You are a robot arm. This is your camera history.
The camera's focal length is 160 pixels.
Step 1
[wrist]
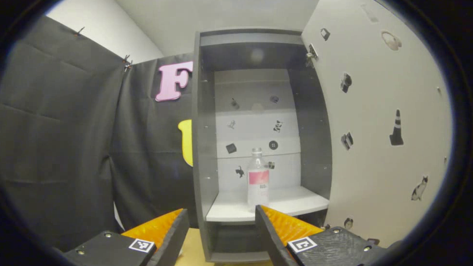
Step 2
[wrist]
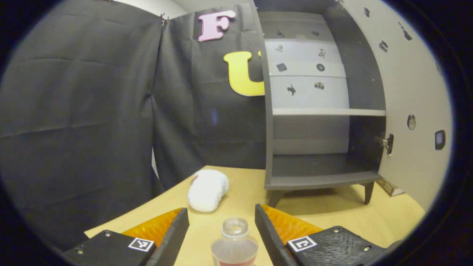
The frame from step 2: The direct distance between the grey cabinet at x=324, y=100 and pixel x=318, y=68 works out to 160 mm.
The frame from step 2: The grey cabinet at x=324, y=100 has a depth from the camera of 570 mm.
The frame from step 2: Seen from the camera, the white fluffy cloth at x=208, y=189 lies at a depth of 459 mm.
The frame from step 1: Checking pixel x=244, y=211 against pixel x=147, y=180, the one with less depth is pixel x=244, y=211.
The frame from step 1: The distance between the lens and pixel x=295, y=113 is 661 mm.
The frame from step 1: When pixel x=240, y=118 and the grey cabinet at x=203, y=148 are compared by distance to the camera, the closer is the grey cabinet at x=203, y=148.
